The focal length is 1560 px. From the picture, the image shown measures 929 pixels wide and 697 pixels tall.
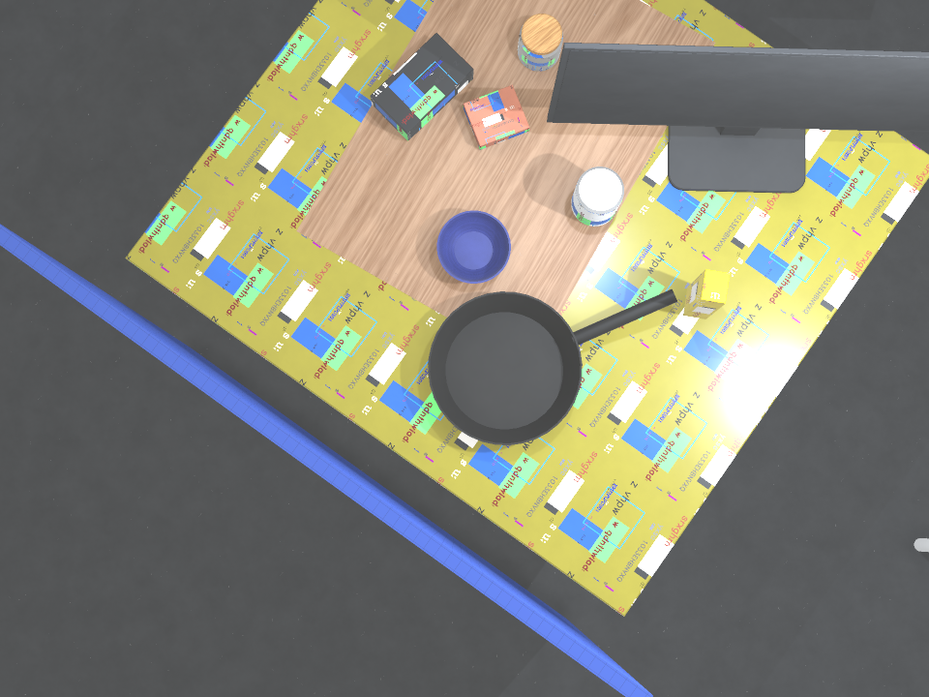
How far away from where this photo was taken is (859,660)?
10.825 ft

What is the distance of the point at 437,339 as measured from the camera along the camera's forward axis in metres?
2.436

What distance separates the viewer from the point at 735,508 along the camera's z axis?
3.333 meters

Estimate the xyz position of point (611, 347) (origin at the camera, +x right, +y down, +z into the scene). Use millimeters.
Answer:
(232, -2, 2478)

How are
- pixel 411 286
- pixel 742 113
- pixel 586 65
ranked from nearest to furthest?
1. pixel 586 65
2. pixel 742 113
3. pixel 411 286

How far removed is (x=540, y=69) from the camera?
2508 mm

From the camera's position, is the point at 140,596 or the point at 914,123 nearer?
the point at 914,123

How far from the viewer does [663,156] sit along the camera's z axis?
8.242ft

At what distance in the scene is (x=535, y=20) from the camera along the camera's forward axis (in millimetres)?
2434

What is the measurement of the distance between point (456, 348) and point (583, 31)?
555 millimetres

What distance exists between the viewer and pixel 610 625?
330.4 cm

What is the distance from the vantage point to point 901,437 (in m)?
3.351

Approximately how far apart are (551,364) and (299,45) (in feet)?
2.156

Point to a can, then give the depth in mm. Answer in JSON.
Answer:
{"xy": [597, 196], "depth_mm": 2392}

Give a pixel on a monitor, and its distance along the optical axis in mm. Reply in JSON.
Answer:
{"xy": [740, 104], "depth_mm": 2283}

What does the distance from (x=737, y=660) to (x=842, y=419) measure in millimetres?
560

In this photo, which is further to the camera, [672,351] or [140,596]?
[140,596]

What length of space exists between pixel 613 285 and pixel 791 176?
1.096 feet

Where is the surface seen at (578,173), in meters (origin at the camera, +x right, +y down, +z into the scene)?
(0.182, -0.280, 2.507)
